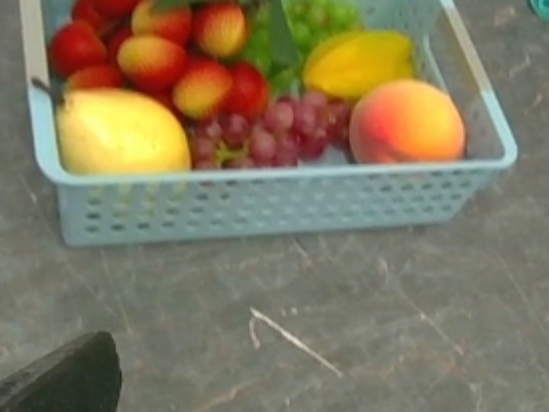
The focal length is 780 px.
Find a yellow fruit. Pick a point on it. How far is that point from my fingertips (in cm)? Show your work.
Where the fingertips would meet: pixel (339, 343), depth ≈ 14.9 cm
Yellow fruit: pixel (114, 133), depth ≈ 42.8 cm
Ahead = object depth - fingertip depth = 42.8 - 14.9 = 27.9 cm
Right of the fingertips ≈ -12.8 cm
Down from the fingertips ≈ -7.9 cm
Distance = sqrt(ahead^2 + right^2 + down^2) = sqrt(27.9^2 + (-12.8)^2 + (-7.9)^2) = 31.7 cm
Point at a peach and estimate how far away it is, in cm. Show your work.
Location: (408, 123)
Edges: (350, 121), (462, 121)
Span in pixels = 462 - 350 = 112 px
Actual span ≈ 7.5 cm
Depth = focal length * actual span / span in pixels = 780 * 7.5 / 112 = 52.2 cm
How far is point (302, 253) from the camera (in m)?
0.520
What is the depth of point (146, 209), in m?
0.443
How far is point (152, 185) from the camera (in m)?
0.421
